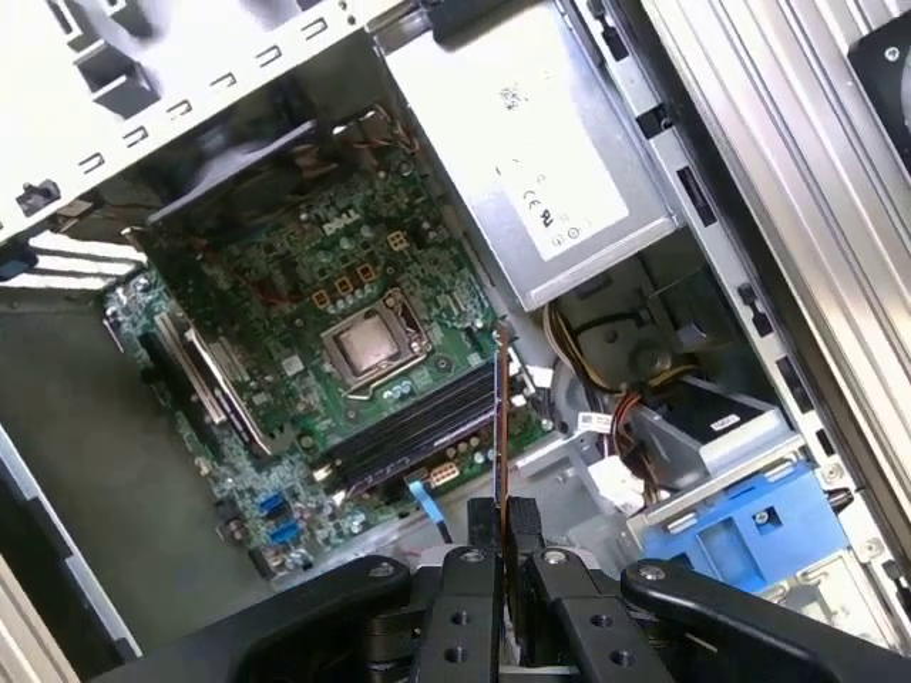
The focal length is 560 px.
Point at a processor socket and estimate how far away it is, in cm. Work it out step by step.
Pixel: (377, 342)
Endpoints: (333, 365), (416, 319)
Apparent size = sqrt((416 - 333)**2 + (365 - 319)**2) = 95 px
True size ~ 6.8 cm
Distance from the camera = focal length * true size / apparent size = 560 * 6.8 / 95 = 40.1 cm
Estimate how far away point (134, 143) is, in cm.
23.6
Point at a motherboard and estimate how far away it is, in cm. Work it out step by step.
Pixel: (308, 323)
Endpoints: (175, 424), (471, 264)
Apparent size = sqrt((471 - 175)**2 + (424 - 264)**2) = 336 px
True size ~ 24.5 cm
Distance from the camera = focal length * true size / apparent size = 560 * 24.5 / 336 = 40.8 cm
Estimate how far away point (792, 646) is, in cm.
8.3
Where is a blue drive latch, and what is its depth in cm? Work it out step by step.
Pixel: (763, 530)
Endpoints: (719, 493), (766, 586)
Apparent size = sqrt((766 - 719)**2 + (586 - 493)**2) = 104 px
True size ~ 4.5 cm
Distance from the camera = focal length * true size / apparent size = 560 * 4.5 / 104 = 24.2 cm
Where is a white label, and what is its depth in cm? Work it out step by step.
Pixel: (558, 184)
Endpoints: (507, 84), (587, 238)
Apparent size = sqrt((587 - 507)**2 + (238 - 84)**2) = 174 px
True size ~ 7.6 cm
Distance from the camera = focal length * true size / apparent size = 560 * 7.6 / 174 = 24.5 cm
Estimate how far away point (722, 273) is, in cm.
23.9
